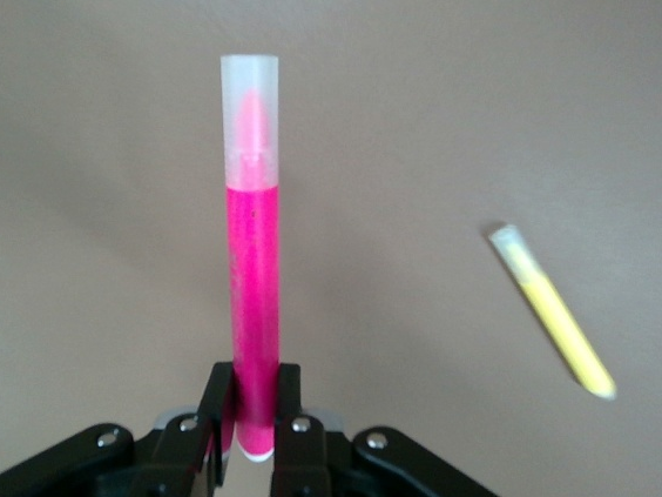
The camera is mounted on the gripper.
In the displayed image, does the yellow pen at column 506, row 240 lie down or up relative to the pink pen at column 248, row 75?
[A] up
[B] down

B

On the image's horizontal axis, does the yellow pen at column 506, row 240 fall left or right of the pink pen at column 248, row 75?
[A] right
[B] left

A

Would you say the pink pen at column 248, row 75 is narrower than 30 mm?
[A] No
[B] Yes

B

Check this for me: is the yellow pen at column 506, row 240 wider than 34 mm?
[A] Yes
[B] No

B

If the robot picked up the pink pen at column 248, row 75 and set it down at the yellow pen at column 506, row 240, would the object move farther from the camera or closer to the camera?
[A] farther
[B] closer

A

